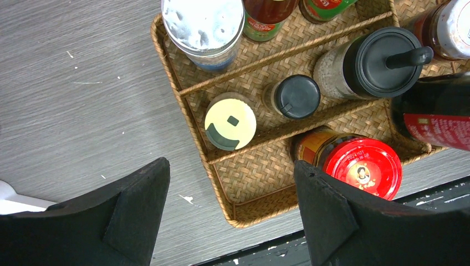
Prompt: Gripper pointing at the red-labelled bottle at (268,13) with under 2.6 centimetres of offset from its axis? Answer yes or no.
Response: no

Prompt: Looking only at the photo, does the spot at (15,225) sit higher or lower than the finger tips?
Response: In the photo, the spot at (15,225) appears lower than the finger tips.

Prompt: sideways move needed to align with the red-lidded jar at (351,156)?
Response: Probably 10 centimetres right.

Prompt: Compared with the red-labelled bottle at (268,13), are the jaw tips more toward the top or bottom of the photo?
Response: The jaw tips are closer to the bottom edge than the red-labelled bottle at (268,13).

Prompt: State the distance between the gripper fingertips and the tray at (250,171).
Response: About 19 centimetres.

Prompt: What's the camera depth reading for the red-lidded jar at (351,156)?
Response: Close to 19 centimetres.

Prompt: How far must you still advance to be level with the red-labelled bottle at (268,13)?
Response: 13 centimetres or so.

